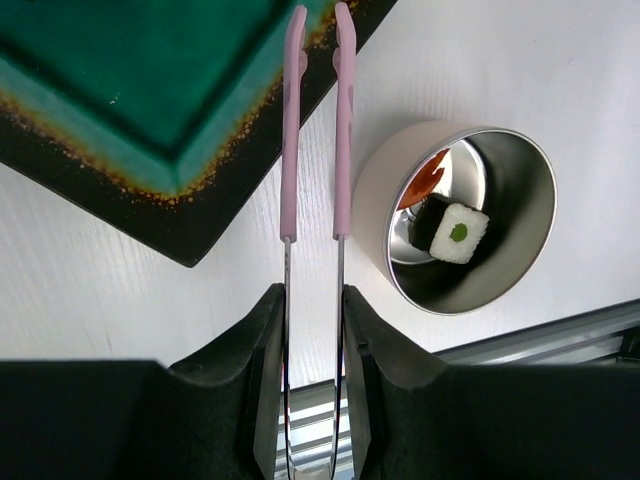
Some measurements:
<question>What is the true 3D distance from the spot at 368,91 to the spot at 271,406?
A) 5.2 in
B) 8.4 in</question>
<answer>B</answer>
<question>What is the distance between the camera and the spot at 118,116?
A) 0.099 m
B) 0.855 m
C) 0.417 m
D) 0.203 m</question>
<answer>D</answer>
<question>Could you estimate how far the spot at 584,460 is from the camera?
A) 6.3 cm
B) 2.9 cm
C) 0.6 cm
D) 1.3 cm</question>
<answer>B</answer>
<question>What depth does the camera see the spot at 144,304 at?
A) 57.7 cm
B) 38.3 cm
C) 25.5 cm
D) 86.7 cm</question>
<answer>C</answer>
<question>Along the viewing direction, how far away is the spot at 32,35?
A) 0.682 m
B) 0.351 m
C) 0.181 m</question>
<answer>C</answer>
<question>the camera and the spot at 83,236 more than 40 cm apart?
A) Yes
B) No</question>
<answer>B</answer>
